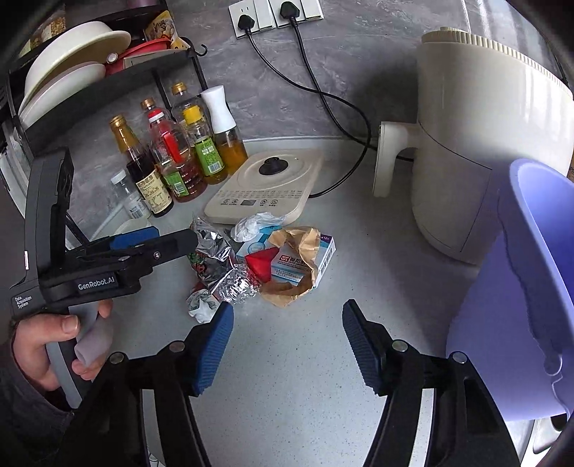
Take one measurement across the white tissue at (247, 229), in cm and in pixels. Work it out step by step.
Actual size ≈ 5.8 cm
Opposite edges: (232, 237), (274, 216)
Apparent size = sqrt((274 - 232)^2 + (237 - 216)^2) = 47 px
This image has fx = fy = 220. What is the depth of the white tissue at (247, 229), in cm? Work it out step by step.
Distance = focal length * actual size / apparent size = 220 * 5.8 / 47 = 27.1 cm
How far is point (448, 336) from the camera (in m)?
0.156
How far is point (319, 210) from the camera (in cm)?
33.2
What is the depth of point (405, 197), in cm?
31.2
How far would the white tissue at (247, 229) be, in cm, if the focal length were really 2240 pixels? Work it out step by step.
Distance = focal length * actual size / apparent size = 2240 * 5.8 / 47 = 276.4 cm
